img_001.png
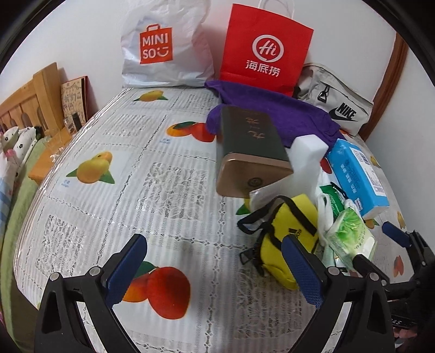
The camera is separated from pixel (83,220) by 150mm.
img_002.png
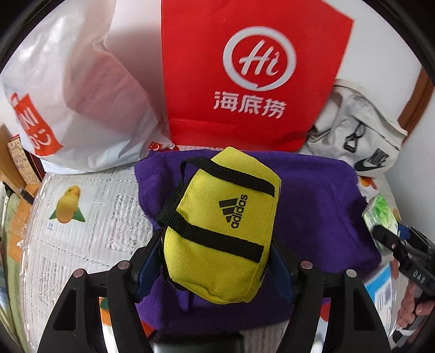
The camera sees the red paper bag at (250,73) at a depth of 159mm.
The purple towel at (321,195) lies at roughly 237mm from the camera.
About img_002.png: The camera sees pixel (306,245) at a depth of 192mm.
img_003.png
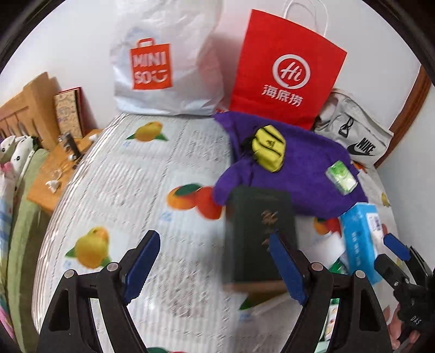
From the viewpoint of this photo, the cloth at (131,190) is 231mm away.
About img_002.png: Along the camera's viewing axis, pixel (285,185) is 238mm out.
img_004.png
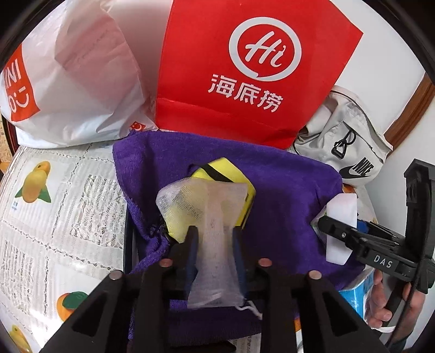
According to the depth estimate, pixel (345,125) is 220mm from the camera.
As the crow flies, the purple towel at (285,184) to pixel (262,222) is 82mm.
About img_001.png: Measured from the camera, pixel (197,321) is 118mm away.
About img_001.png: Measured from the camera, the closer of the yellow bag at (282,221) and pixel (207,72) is the yellow bag at (282,221).
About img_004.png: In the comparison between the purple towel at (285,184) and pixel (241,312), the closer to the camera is pixel (241,312).
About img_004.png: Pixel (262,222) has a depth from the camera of 194mm.
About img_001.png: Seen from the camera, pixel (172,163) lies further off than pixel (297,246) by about 132mm.
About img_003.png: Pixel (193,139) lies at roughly 310mm from the camera.
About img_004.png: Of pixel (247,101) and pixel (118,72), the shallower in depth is pixel (118,72).
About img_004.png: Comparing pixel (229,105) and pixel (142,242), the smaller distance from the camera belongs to pixel (142,242).
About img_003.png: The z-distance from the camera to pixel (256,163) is 293mm.
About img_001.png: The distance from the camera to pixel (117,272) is 67mm.
